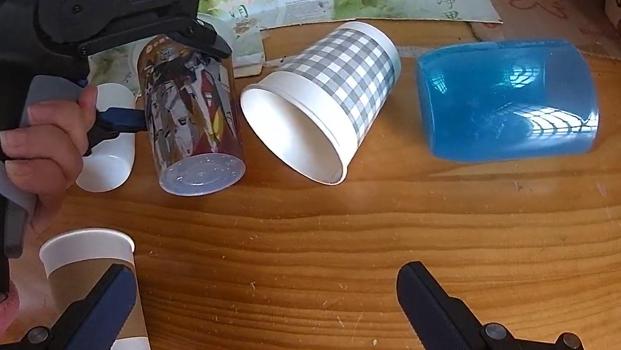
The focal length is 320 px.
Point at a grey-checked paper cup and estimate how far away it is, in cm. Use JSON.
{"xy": [324, 110], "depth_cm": 14.0}
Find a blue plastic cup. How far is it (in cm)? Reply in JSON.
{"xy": [508, 101], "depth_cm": 11.9}
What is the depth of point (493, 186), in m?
0.15
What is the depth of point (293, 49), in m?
0.26
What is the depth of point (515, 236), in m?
0.13
